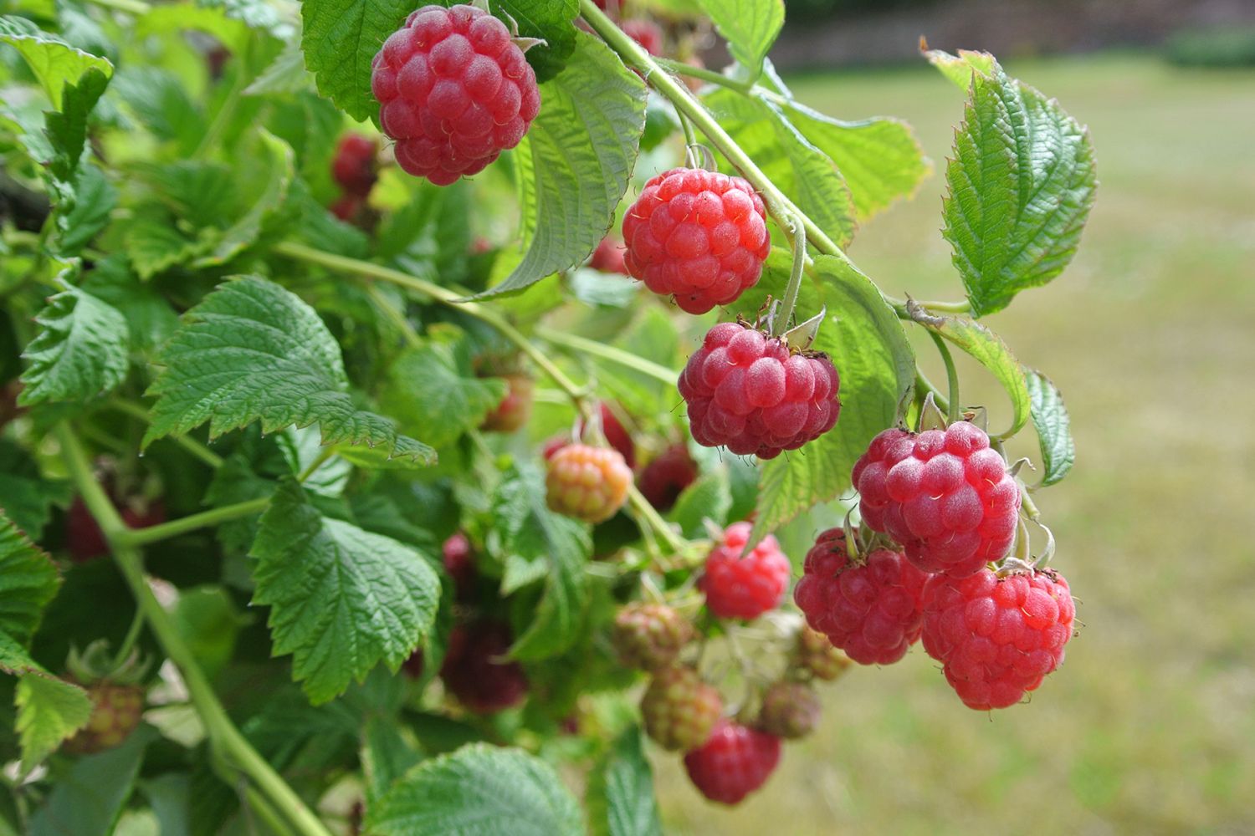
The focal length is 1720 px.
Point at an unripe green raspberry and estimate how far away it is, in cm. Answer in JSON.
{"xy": [680, 708], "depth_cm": 30.7}
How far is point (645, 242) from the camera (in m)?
0.21
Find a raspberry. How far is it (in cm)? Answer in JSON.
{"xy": [757, 393], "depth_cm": 19.8}
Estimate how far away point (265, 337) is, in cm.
23.3
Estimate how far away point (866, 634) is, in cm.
21.8
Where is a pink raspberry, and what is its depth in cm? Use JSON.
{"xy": [940, 497], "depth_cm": 19.5}
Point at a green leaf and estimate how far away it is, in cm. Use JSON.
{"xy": [263, 371], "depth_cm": 22.6}
